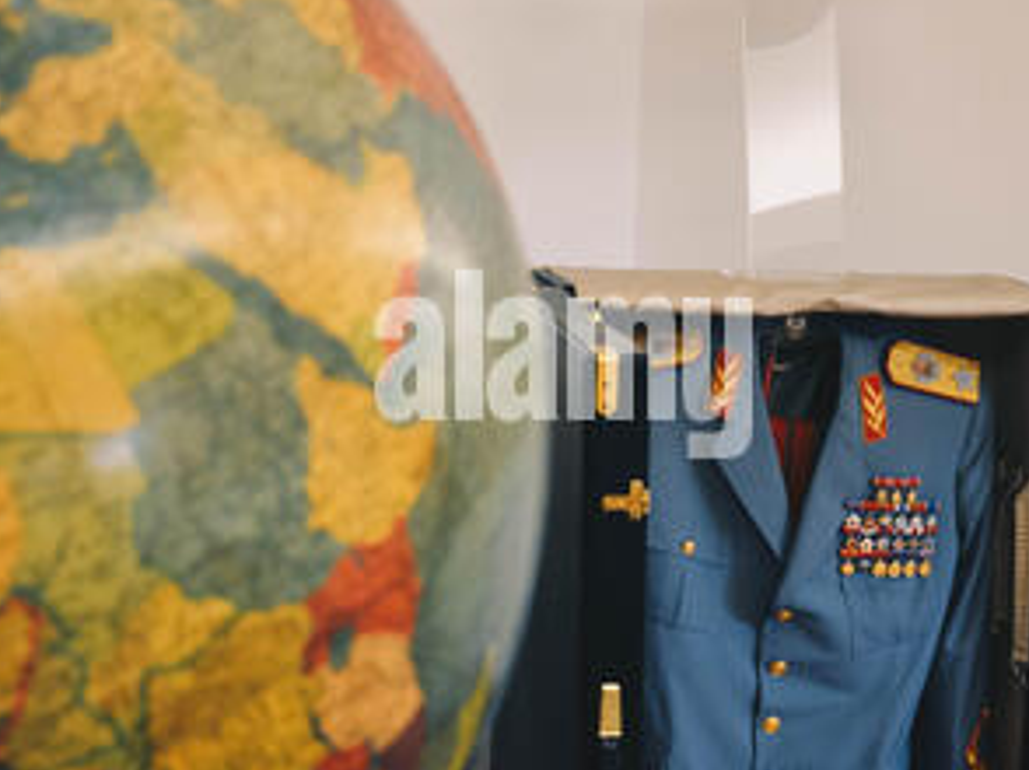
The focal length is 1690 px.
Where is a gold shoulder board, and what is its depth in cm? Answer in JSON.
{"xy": [932, 372], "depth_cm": 209.7}
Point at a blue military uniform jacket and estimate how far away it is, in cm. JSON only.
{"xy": [817, 635], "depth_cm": 203.6}
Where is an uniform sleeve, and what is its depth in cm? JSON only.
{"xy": [960, 652], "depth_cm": 211.2}
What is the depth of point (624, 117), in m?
2.521
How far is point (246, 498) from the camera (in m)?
1.016
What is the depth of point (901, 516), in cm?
208.8
